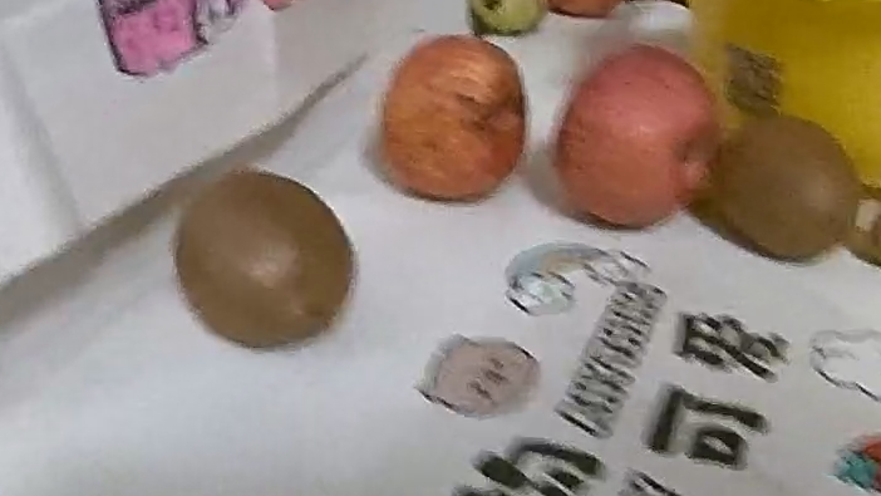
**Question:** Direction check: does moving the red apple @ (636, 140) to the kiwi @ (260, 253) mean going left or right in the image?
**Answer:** left

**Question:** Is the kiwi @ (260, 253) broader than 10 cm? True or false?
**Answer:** False.

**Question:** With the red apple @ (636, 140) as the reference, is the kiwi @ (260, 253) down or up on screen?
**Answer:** down

